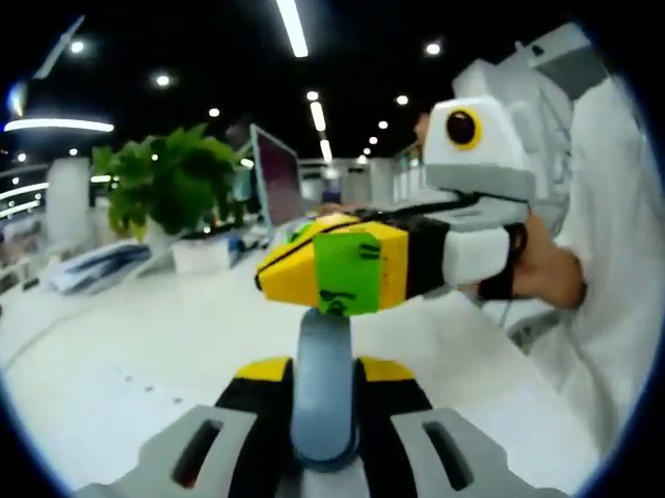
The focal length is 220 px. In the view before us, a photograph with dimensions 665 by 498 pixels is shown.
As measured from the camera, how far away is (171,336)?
14.5cm

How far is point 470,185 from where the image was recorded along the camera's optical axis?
106mm

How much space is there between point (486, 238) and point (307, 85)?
12.976 ft

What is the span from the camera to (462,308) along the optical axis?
194 millimetres

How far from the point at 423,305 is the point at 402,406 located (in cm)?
15.8

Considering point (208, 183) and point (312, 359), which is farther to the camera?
point (208, 183)

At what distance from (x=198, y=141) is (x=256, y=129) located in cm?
12.7

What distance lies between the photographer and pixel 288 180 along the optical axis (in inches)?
23.08

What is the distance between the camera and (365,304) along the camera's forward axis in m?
0.06

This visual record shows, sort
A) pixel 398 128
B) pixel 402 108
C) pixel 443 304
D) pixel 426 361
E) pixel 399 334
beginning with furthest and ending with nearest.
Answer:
1. pixel 398 128
2. pixel 402 108
3. pixel 443 304
4. pixel 399 334
5. pixel 426 361

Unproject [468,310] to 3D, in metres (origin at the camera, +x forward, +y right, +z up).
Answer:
(0.188, 0.134, -0.054)

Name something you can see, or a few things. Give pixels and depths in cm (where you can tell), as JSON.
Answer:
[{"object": "grey-blue rounded bar", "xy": [323, 348], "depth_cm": 8.0}, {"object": "monitor", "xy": [275, 176], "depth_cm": 48.0}, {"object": "potted plant", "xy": [167, 187], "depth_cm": 25.1}, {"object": "white table", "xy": [94, 363]}]

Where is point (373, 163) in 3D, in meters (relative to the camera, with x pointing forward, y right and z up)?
(5.627, 1.087, 2.550)

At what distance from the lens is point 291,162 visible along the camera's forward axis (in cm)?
63.9

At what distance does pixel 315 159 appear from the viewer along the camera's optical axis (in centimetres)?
541.7

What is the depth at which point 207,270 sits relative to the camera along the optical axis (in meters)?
0.31

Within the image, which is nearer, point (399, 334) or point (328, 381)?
point (328, 381)

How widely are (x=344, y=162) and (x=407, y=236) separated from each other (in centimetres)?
620.5
